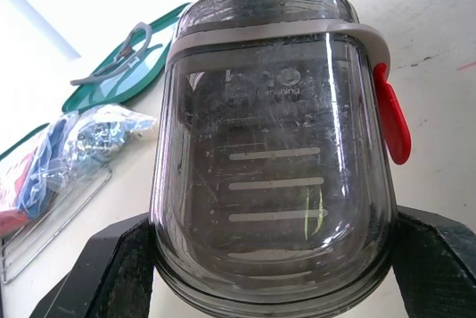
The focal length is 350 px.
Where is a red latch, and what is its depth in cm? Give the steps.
Position in the image: (393, 113)
Opposite edges: (374, 67), (406, 162)
Apparent span = sqrt((406 - 374)^2 + (162 - 67)^2) = 100 px
Actual span: about 3.0 cm
Distance = focal length * actual span / apparent span = 350 * 3.0 / 100 = 10.5 cm
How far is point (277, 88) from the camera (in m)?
0.10
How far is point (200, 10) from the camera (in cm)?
11.4
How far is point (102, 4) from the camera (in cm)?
84.7
